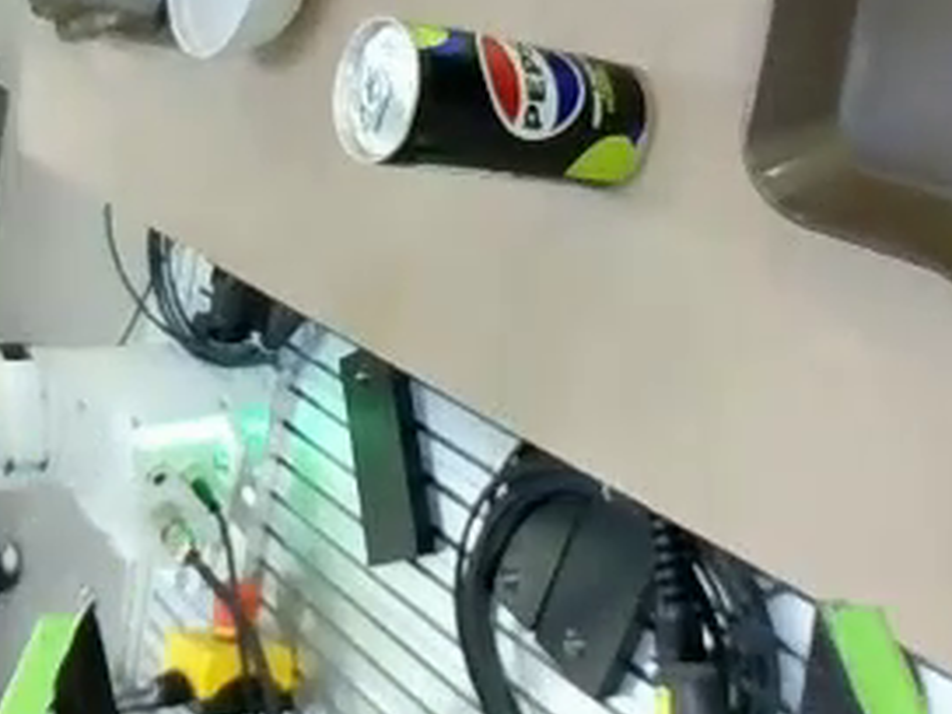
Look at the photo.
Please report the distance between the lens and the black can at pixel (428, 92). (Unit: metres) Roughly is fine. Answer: Close to 0.42 metres.
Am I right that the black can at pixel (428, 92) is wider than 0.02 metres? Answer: yes
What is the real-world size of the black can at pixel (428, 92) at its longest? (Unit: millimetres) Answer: Approximately 120 millimetres.
